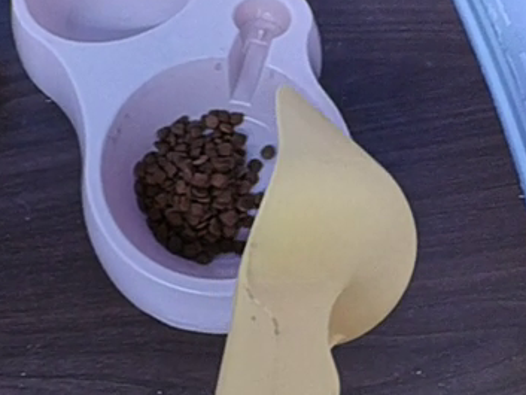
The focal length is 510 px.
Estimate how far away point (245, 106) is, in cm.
29.9
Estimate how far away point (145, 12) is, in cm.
33.8
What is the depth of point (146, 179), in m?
0.281
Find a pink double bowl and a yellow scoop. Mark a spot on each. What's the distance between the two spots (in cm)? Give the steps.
Pink double bowl: at (113, 8), depth ≈ 34.0 cm
Yellow scoop: at (328, 261), depth ≈ 11.4 cm
Offset in the image plane ≈ 18.5 cm
Depth offset = 34.0 − 11.4 = 22.6 cm
Straight-line distance = √(offset in the image plane² + depth offset²) = √(18.5² + 22.6²) = 29.2 cm
